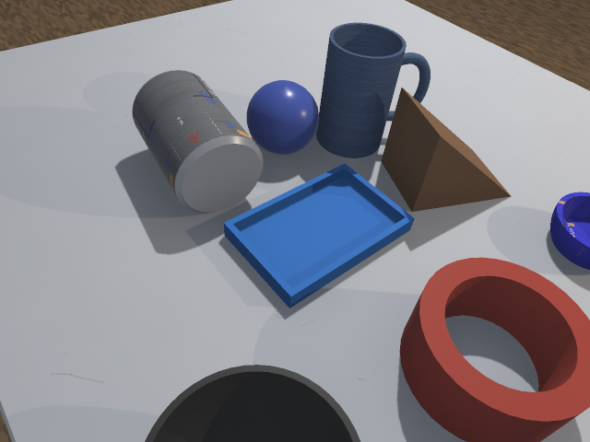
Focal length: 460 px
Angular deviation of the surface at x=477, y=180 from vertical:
0°
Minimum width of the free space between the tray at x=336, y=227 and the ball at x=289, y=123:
0.034 m
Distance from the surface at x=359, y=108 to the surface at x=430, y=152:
0.082 m
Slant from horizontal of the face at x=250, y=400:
63°
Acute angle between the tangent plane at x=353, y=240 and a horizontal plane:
0°
